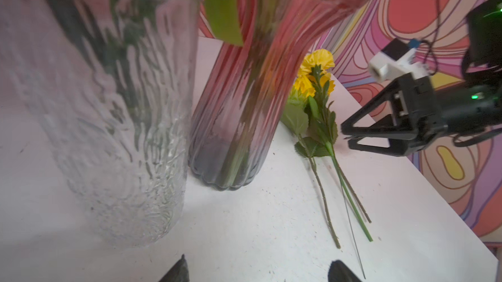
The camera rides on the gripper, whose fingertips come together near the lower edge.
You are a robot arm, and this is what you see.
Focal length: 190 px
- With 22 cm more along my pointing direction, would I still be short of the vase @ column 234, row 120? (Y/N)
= N
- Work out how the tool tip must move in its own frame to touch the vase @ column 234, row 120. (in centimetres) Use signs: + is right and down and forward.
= -2.0, -4.3, 10.6
